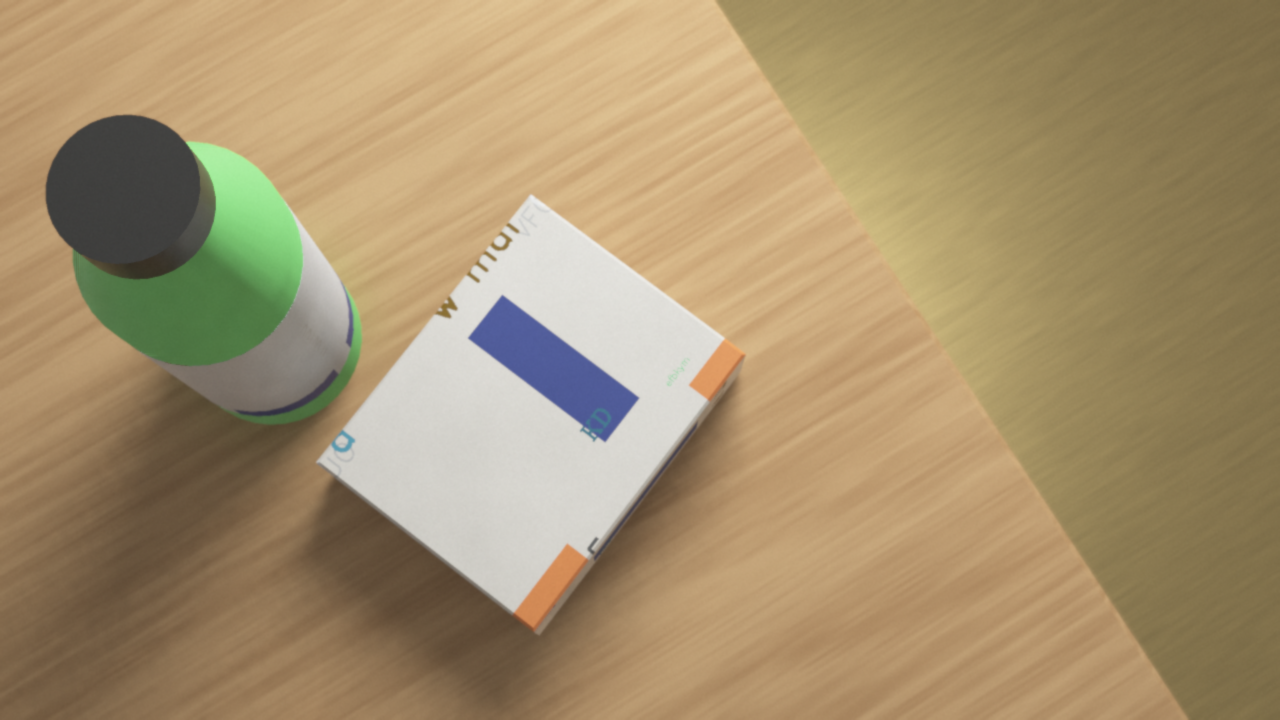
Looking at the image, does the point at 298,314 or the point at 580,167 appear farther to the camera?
the point at 580,167

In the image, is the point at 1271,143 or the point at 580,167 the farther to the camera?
the point at 1271,143

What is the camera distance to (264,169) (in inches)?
19.48

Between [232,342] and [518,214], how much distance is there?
105 mm

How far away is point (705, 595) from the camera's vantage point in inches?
18.63

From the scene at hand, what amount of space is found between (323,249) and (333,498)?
7.0cm

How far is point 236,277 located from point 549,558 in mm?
121

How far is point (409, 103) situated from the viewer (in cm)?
49.9

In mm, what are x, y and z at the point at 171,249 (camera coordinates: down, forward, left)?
(-21, 341, 91)

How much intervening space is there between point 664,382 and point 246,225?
0.423 ft

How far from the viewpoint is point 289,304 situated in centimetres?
39.6

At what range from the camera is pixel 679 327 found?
0.459 m

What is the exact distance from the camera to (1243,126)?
1.321 metres

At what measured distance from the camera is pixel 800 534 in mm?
476

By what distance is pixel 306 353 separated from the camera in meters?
0.430

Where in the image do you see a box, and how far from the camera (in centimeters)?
(533, 413), 45.5 centimeters

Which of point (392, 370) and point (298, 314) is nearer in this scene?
point (298, 314)

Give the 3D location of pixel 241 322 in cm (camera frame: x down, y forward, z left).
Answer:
(-0.8, 37.9, 8.6)
